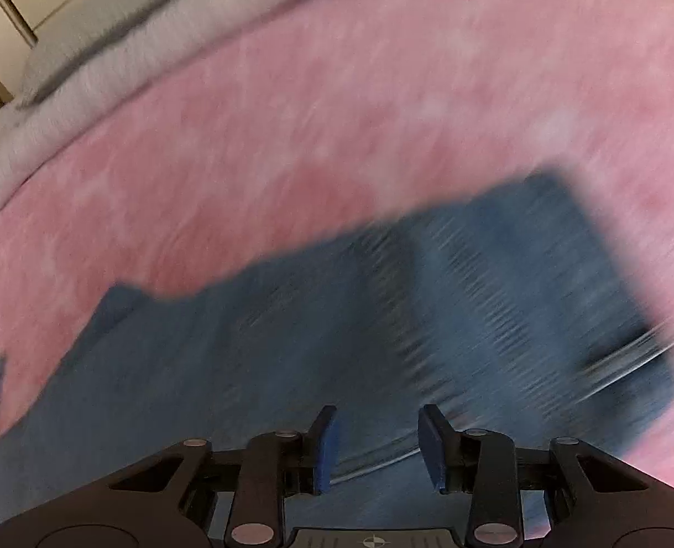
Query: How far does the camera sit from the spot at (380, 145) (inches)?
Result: 14.5in
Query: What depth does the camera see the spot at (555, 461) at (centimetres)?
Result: 7.2cm
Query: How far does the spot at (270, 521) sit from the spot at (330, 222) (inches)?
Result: 11.3in
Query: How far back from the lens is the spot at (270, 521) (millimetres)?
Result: 59mm
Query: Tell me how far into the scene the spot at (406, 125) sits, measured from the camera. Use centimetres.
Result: 37.1cm
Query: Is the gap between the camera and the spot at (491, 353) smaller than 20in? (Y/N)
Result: Y
